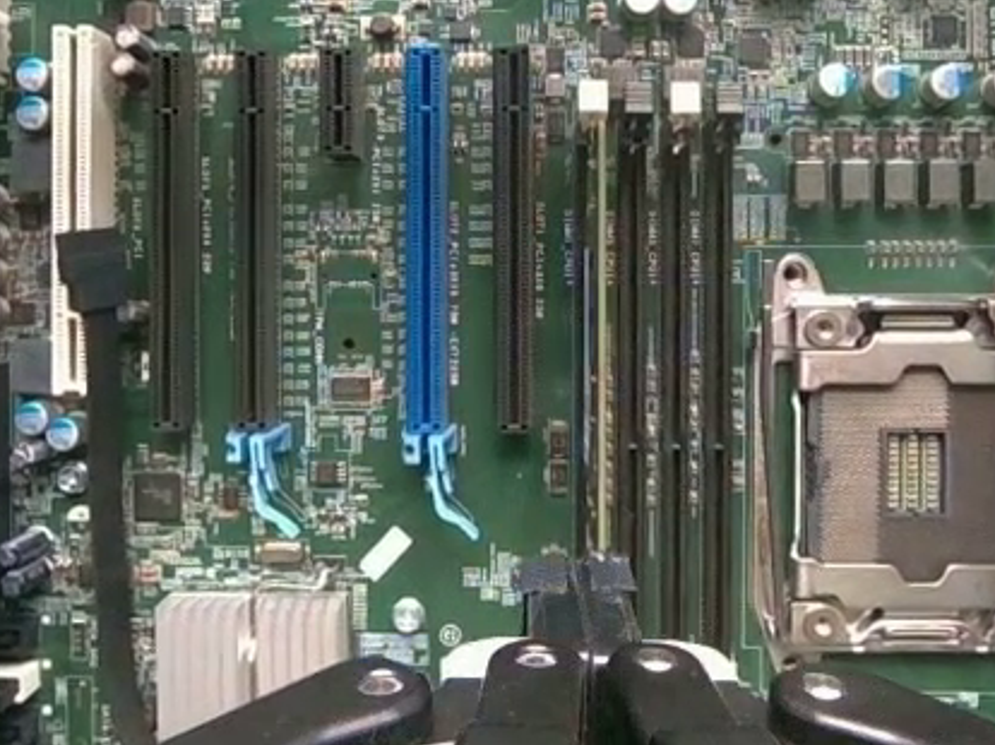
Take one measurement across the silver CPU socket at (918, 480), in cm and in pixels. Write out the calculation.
Real size ≈ 8.5 cm
Opposite edges: (917, 651), (921, 295)
Size in pixels = √((921 - 917)² + (651 - 295)²) = 356 px
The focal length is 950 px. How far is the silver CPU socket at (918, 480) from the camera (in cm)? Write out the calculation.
Distance = focal length × real size / size in pixels = 950 × 8.5 / 356 = 22.7 cm
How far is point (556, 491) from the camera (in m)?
0.230
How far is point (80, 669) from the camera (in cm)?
23.3
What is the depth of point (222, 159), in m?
0.232
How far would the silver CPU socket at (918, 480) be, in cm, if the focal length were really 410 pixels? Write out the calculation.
Distance = focal length × real size / size in pixels = 410 × 8.5 / 356 = 9.8 cm
